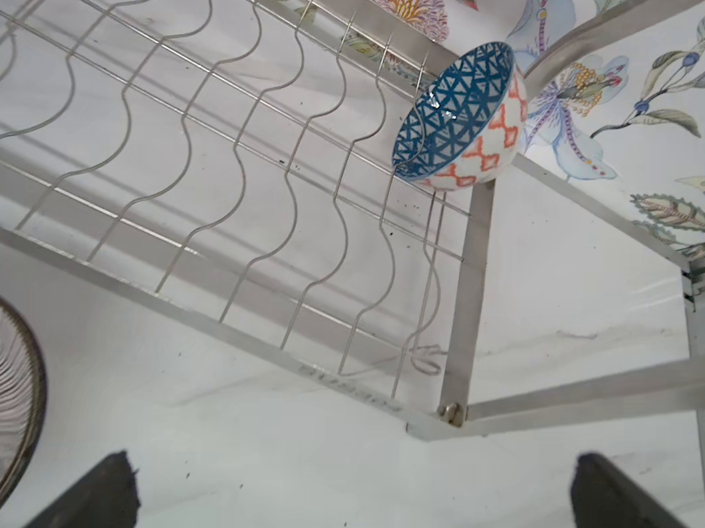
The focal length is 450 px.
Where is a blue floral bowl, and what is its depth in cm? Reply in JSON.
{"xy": [476, 87], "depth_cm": 36.5}
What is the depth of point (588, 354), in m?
0.410
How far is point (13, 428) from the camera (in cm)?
20.7
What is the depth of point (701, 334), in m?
0.538
